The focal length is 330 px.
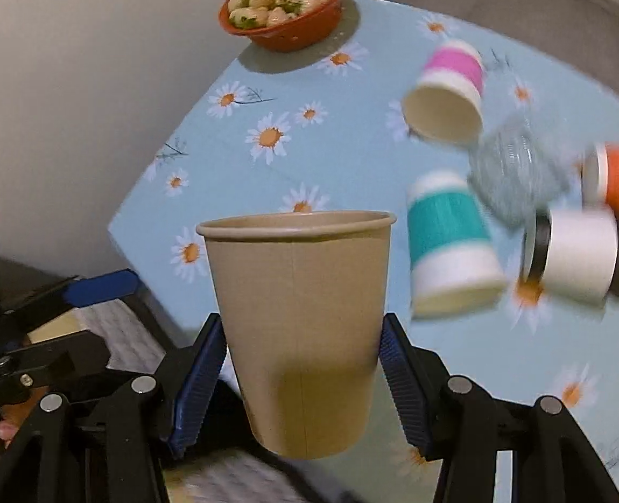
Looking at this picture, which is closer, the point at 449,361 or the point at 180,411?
the point at 180,411

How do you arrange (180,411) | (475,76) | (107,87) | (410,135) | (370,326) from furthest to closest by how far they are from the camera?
(107,87), (410,135), (475,76), (370,326), (180,411)

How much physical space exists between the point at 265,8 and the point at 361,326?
391 millimetres

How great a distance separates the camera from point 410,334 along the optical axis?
0.253m

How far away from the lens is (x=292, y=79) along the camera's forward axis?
36.7cm

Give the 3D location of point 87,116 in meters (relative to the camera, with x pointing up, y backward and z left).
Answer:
(0.264, -0.502, 0.436)

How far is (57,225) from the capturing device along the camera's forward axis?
1.854 ft

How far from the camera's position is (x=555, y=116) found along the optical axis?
24.7 centimetres

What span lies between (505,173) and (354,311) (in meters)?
0.194

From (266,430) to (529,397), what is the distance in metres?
0.224

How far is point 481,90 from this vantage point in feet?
0.748

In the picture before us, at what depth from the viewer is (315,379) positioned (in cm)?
9.1

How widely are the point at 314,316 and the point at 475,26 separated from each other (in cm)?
41.9

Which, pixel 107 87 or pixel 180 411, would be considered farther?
pixel 107 87

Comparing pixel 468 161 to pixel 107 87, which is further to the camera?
pixel 107 87

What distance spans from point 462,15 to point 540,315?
3.482ft

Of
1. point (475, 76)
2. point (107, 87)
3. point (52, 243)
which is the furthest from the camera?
point (52, 243)

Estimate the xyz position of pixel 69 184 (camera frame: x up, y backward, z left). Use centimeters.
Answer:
(13.6, -54.7, 50.0)

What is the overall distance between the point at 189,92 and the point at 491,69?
632 millimetres

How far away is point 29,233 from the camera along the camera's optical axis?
0.513 m

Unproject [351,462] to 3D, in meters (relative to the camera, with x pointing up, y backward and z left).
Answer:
(-0.179, -0.237, -0.036)

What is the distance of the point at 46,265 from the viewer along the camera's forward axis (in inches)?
22.96

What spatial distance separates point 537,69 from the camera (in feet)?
0.864
